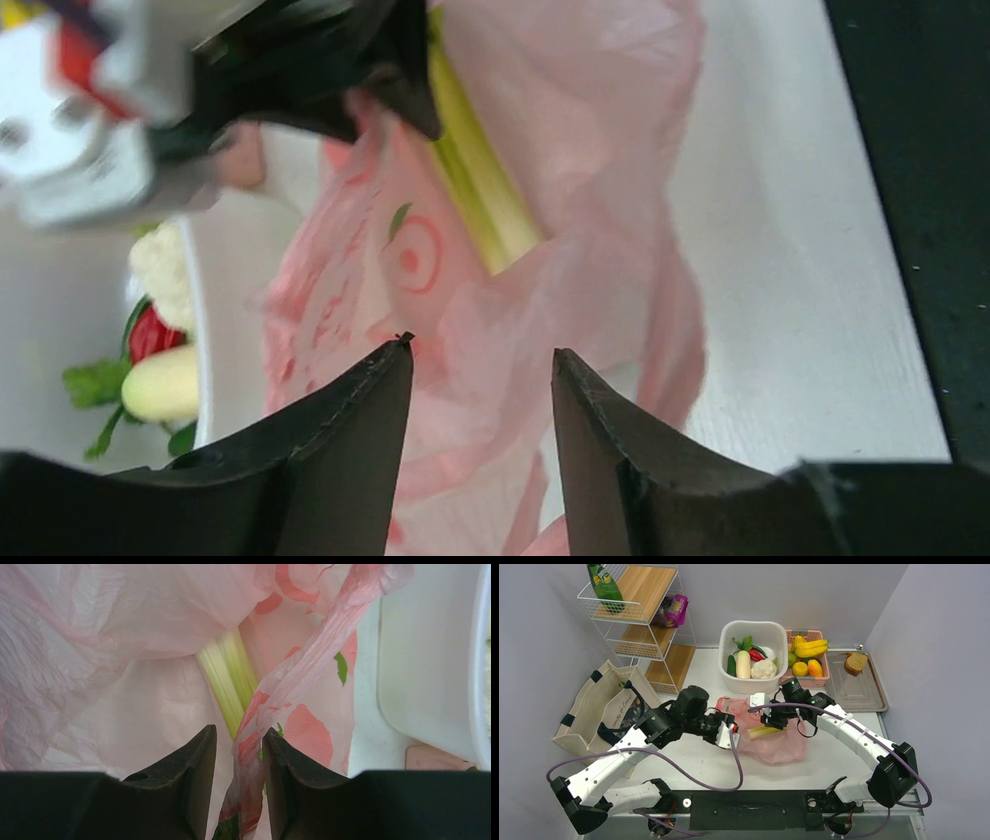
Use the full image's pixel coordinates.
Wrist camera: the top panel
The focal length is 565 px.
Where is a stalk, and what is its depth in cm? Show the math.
Pixel: (483, 185)
Edges: (431, 155), (483, 132)
Apparent span = √((483 − 431)² + (155 − 132)²) = 57 px
Physical span ≈ 4.3 cm
Distance = focal length × physical span ÷ apparent span = 565 × 4.3 ÷ 57 = 42.6 cm
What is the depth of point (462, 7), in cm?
40.8
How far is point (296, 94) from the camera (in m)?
0.174
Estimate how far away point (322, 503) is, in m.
0.080
